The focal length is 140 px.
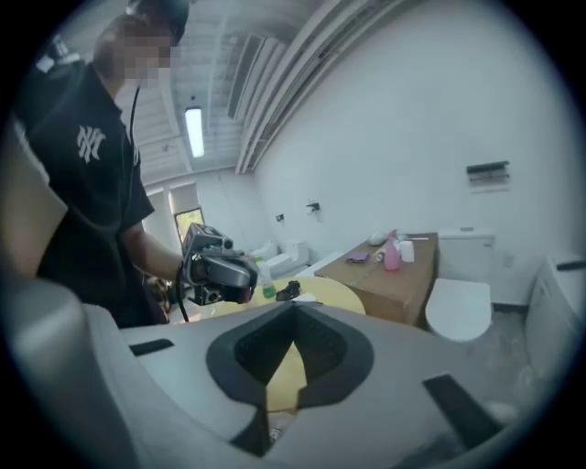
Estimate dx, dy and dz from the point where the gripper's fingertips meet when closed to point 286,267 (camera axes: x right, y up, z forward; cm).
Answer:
(-10.9, -45.7, 182.1)

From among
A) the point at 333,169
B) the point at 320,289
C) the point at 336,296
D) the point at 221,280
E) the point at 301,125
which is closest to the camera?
the point at 221,280

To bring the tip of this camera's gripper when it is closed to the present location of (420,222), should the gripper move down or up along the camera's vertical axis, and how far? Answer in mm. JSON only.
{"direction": "up", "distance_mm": 130}

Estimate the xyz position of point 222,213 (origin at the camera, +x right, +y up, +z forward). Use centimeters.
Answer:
(-183.6, 46.0, 327.9)

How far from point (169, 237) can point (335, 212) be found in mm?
3722

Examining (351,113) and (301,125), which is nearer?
(351,113)

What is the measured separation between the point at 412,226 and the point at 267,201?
287.2cm

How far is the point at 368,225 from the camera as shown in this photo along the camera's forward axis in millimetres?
1284

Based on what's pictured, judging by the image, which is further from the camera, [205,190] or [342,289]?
[205,190]

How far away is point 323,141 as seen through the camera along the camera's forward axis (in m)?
1.46

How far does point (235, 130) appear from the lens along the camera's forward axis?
202.4 centimetres

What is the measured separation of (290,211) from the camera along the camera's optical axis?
246.6 centimetres

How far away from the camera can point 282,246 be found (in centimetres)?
314.2

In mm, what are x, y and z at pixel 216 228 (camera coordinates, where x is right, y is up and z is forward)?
(-1949, 86, 3214)

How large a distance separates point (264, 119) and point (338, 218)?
1.67m

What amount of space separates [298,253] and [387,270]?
4.696 ft

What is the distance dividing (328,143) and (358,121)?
0.44 metres

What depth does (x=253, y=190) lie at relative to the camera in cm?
363.4

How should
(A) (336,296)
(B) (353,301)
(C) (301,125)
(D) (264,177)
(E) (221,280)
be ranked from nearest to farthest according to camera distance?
(E) (221,280) < (B) (353,301) < (A) (336,296) < (C) (301,125) < (D) (264,177)

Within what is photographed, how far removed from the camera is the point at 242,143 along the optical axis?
244.9cm

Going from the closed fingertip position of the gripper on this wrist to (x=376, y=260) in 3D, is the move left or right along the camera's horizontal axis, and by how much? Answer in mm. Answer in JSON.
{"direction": "right", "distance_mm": 529}

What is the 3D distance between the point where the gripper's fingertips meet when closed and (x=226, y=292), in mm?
175

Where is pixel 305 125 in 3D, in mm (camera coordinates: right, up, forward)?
(150, 1459, 1616)

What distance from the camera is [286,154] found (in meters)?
2.16

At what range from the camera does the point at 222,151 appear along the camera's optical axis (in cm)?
249.8

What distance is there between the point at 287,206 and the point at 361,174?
5.042ft

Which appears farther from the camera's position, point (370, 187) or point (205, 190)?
point (205, 190)
